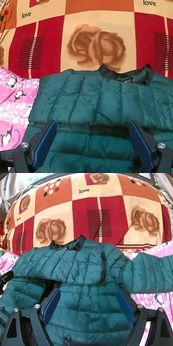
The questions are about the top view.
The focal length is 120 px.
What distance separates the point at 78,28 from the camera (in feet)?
1.266

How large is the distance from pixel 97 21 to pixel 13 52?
0.380 m

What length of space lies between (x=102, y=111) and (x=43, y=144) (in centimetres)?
16.1

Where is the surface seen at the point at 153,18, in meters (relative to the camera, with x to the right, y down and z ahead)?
(0.243, -0.258, 0.330)

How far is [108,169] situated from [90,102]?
5.50 inches

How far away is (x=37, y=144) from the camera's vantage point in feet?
0.245

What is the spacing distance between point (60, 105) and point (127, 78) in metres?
0.223

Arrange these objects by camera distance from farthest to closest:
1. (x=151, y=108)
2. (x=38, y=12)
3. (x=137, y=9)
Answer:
(x=38, y=12), (x=137, y=9), (x=151, y=108)

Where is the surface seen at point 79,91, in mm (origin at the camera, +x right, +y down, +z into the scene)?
(-16, 11, 275)

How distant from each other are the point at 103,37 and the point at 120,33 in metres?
0.059

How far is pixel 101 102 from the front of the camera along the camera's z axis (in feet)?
0.799

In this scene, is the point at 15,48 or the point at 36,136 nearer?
the point at 36,136

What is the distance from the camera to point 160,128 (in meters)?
0.203

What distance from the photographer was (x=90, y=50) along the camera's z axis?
1.271ft

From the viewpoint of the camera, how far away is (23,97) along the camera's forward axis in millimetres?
328

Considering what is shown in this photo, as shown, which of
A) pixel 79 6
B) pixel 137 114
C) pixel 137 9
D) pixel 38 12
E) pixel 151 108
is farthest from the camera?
pixel 38 12

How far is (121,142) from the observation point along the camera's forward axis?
19.0 centimetres

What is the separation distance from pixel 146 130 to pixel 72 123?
5.91 inches

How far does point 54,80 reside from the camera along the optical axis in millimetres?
308

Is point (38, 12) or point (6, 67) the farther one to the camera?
point (6, 67)

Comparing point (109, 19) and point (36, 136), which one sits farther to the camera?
point (109, 19)

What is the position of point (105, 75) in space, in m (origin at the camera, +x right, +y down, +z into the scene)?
(0.056, -0.035, 0.356)

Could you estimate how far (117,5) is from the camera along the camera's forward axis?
0.343m
